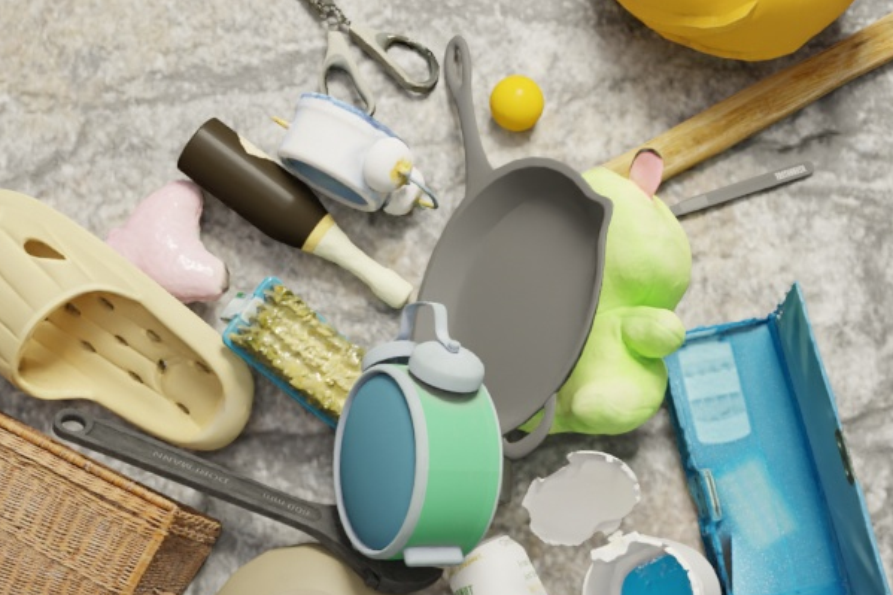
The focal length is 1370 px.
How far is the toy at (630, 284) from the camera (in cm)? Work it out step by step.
Edges: (652, 154), (616, 435)
Real size ≈ 19.1 cm
Apparent size = sqrt((652 - 616)^2 + (435 - 154)^2) = 283 px
Distance from the camera = focal length * real size / apparent size = 1370 * 19.1 / 283 = 92.5 cm
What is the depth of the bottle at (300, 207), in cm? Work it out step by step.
Edges: (189, 140), (409, 302)
Real size ≈ 19.2 cm
Apparent size = sqrt((409 - 189)^2 + (302 - 140)^2) = 273 px
Distance from the camera = focal length * real size / apparent size = 1370 * 19.2 / 273 = 96.4 cm
